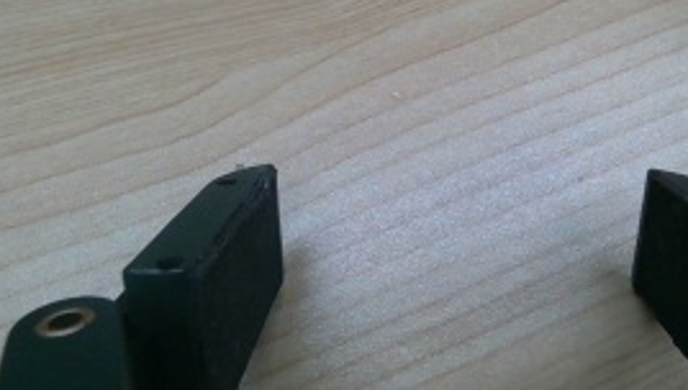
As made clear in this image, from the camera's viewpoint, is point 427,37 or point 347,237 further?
point 427,37

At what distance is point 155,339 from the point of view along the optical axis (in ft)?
0.219

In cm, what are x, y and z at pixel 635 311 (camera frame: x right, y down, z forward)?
(5.5, 2.2, 10.0)

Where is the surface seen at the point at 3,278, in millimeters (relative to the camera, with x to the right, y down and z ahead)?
(-65, 16, 115)

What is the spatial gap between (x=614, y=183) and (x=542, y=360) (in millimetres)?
41

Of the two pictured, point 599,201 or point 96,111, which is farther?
point 96,111

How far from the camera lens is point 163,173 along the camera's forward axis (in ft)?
0.404

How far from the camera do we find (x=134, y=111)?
0.131 meters

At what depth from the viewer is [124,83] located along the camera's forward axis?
13.5 cm

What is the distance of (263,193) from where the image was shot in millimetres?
84

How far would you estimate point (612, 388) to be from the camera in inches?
3.75

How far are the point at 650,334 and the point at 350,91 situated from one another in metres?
0.080

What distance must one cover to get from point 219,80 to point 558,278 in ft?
0.286

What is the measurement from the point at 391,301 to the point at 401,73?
55 millimetres

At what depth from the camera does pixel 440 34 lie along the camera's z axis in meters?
0.134

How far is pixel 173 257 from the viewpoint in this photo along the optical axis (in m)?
0.068

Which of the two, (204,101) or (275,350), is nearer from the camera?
(275,350)

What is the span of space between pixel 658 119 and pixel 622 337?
0.051 m

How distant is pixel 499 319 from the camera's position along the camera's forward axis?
10.3 centimetres

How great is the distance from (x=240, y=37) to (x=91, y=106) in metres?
0.037

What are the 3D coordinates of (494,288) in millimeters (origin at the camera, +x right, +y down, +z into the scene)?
(29, 18, 105)
